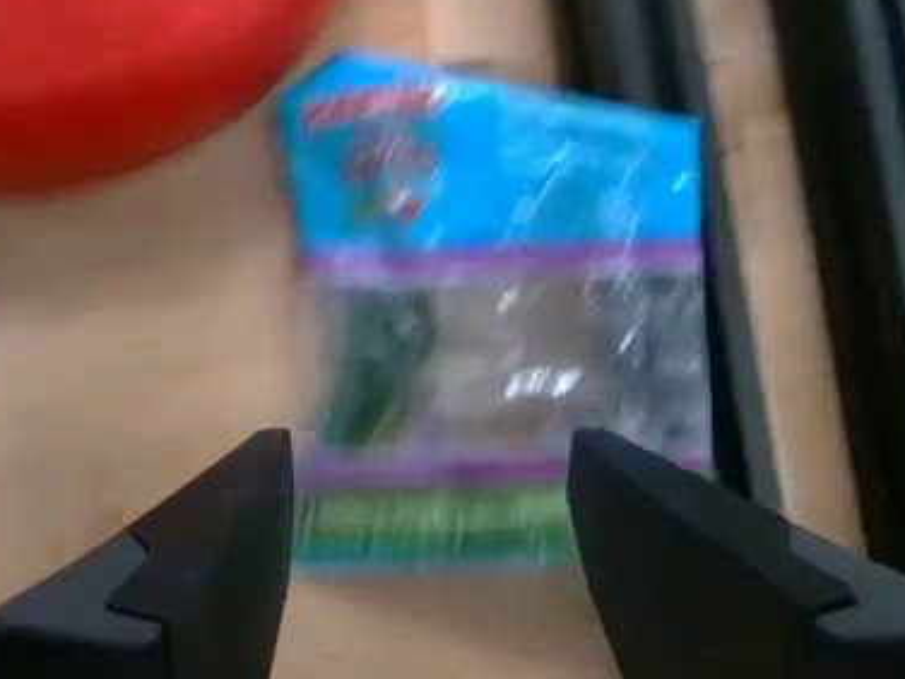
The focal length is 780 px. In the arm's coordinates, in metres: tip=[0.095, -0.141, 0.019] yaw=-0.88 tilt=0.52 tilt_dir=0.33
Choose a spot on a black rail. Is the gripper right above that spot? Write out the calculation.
Black rail: at (858, 254)
Where the gripper would land: (392, 450)
Gap right in the image ≈ 0.111 m
Gap up in the image ≈ 0.043 m
Image right, in the arm's axes = (cos(yaw), sin(yaw)) = (cos(-0.88), sin(-0.88)) = (0.637, -0.771)
Image up, in the arm's axes = (-sin(yaw), cos(yaw)) = (0.771, 0.637)
Move = gap right × image right + gap up × image up = 0.111 × (0.637, -0.771) + 0.043 × (0.771, 0.637) = (0.104, -0.058) m
Goal = tip + move = (0.095, -0.141) + (0.104, -0.058) = (0.199, -0.199) m
Distance to move = √(0.104² + (-0.058)²) = 0.119 m
Lined up (within 0.02 m)? 0.119 ≥ 0.02, so no
